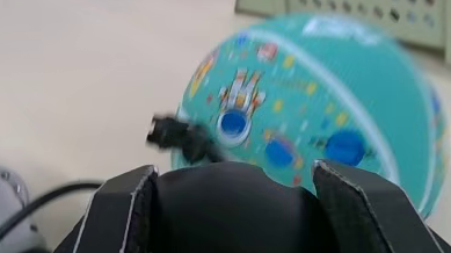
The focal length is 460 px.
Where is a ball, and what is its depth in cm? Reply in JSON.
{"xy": [300, 89], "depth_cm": 24.0}
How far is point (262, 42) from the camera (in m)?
0.27
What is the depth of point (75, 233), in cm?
6.8
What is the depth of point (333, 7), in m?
0.55
